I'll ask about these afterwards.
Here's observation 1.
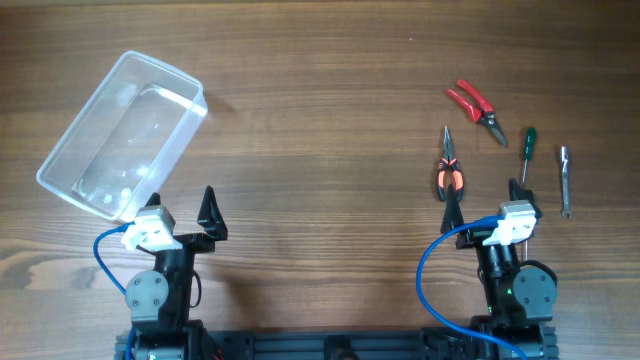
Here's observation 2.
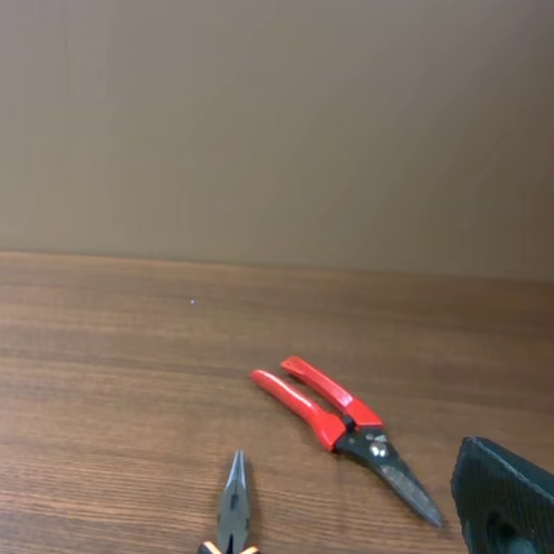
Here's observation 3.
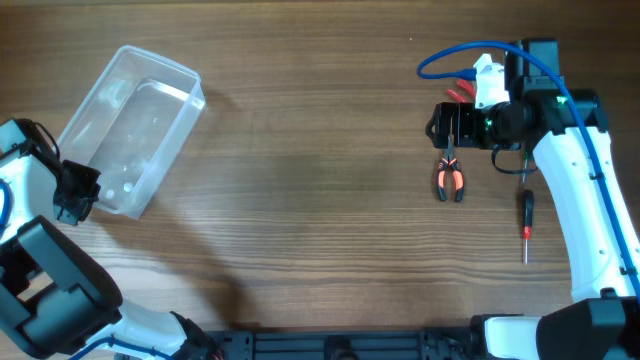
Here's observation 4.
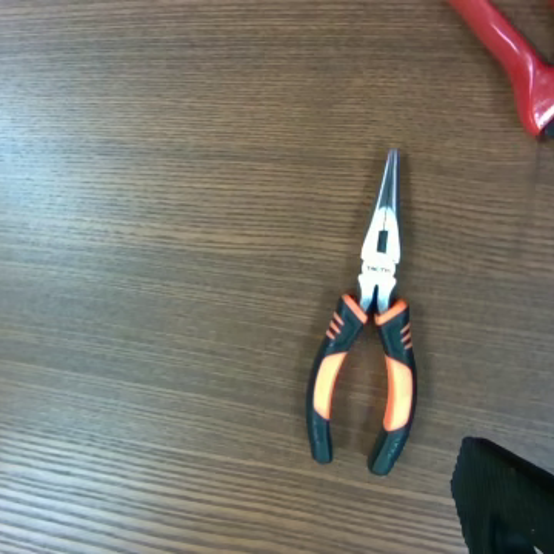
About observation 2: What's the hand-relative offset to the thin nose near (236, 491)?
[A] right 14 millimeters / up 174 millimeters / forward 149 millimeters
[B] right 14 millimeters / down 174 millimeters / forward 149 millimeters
[B] right 14 millimeters / down 174 millimeters / forward 149 millimeters
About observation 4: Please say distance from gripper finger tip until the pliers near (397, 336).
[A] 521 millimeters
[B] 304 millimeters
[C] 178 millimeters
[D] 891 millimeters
[C] 178 millimeters
